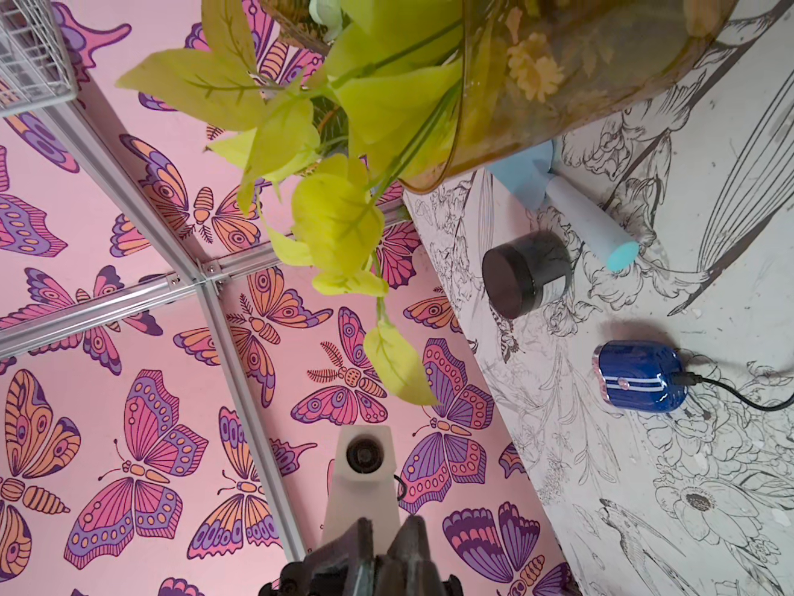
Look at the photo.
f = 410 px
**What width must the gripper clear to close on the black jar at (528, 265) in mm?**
85 mm.

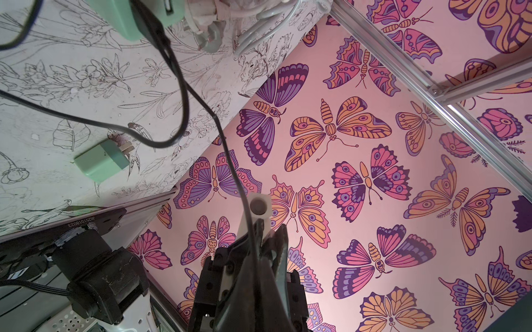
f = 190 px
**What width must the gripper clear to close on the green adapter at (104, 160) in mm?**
42 mm.

